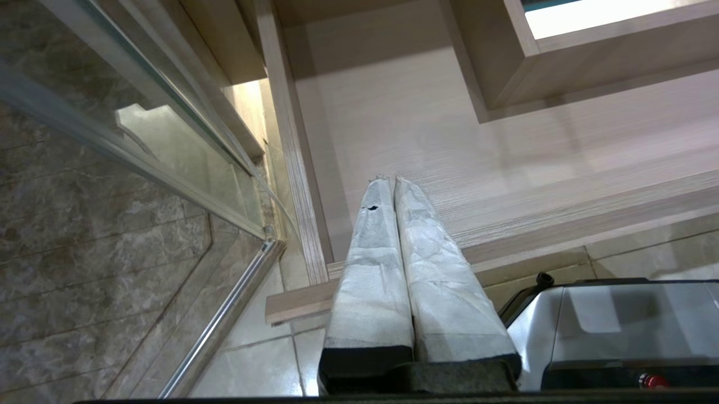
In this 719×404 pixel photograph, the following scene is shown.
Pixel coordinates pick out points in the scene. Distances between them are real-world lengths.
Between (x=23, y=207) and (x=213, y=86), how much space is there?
0.541 meters

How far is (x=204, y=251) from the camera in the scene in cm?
67.5

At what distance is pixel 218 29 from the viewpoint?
44.8 centimetres

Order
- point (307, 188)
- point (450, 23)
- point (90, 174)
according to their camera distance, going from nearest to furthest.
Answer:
point (307, 188) < point (450, 23) < point (90, 174)

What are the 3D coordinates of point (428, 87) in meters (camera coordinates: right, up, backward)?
(0.094, 0.163, -0.493)

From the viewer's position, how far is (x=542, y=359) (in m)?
0.423

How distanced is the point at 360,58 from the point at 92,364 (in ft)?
2.221

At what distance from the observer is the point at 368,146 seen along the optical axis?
474 millimetres

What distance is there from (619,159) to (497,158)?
0.159m

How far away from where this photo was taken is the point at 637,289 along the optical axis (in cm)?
43.7

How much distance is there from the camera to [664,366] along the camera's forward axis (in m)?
0.422

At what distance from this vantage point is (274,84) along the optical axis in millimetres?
365

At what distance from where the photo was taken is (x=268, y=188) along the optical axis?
0.696 meters

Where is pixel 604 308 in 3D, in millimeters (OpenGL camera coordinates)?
(294, -121, -435)

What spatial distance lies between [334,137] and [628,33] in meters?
0.341

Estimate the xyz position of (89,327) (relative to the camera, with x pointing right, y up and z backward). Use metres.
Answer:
(-0.477, -0.212, -0.641)

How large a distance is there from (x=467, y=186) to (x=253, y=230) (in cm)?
34.5

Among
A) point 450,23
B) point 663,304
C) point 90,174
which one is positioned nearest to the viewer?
point 663,304

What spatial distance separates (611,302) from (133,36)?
589 mm

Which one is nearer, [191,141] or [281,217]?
[191,141]

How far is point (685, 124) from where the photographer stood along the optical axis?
1.582ft

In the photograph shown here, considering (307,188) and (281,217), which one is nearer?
(307,188)

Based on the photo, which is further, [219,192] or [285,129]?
[219,192]
